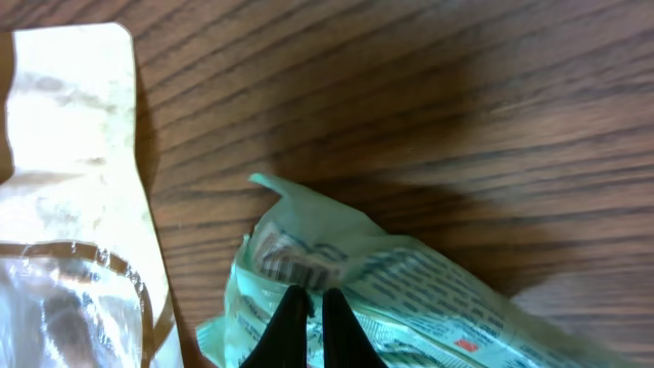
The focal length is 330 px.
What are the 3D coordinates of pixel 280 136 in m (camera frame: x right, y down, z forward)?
(-0.014, -0.015, 0.110)

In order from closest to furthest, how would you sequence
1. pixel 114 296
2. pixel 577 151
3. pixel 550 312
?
pixel 577 151, pixel 550 312, pixel 114 296

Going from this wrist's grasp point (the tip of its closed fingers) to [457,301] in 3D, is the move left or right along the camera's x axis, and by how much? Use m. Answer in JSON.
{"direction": "right", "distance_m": 0.040}

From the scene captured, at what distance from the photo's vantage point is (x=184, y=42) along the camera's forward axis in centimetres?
10.5

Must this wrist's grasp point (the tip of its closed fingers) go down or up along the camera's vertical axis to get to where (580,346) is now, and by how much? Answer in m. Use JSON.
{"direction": "down", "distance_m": 0.020}

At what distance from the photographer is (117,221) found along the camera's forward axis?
13.1 centimetres

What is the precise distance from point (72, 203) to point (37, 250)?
0.029m

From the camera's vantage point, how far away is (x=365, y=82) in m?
0.098

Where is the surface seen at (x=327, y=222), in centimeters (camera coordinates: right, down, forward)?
(0.1, 1.3, 10.7)

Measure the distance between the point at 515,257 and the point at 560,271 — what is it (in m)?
0.015

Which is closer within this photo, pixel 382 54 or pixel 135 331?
pixel 382 54

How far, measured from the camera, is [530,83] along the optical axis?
8.9 cm

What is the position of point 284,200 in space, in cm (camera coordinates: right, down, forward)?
(-1.3, 0.6, 11.2)

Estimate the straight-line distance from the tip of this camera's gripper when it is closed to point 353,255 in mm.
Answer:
17

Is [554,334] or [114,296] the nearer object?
[554,334]

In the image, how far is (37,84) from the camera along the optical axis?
0.116 m

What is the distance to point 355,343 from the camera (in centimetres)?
6.2

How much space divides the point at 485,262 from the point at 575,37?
7.0 centimetres

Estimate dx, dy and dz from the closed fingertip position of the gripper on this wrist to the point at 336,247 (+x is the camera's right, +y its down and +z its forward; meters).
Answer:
(0.004, -0.015, 0.009)

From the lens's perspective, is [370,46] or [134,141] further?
[134,141]

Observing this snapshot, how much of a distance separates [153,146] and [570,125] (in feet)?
0.442

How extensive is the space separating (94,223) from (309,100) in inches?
3.92

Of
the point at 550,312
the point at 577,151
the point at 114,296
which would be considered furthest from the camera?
the point at 114,296

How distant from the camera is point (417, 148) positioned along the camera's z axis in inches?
4.01

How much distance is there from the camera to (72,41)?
4.41 inches

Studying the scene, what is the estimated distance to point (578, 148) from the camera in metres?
0.092

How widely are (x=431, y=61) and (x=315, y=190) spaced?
54 mm
